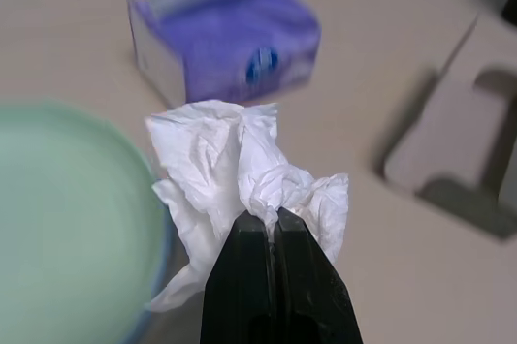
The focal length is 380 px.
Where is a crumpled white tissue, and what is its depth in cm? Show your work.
Location: (239, 173)
Edges: (168, 206), (347, 204)
Apparent span = √((347 − 168)² + (206 − 204)²) = 179 px
Real span ≈ 6.2 cm
Distance from the camera = focal length × real span ÷ apparent span = 380 × 6.2 ÷ 179 = 13.2 cm
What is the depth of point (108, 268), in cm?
19.5
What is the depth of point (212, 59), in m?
0.246
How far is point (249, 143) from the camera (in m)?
0.135
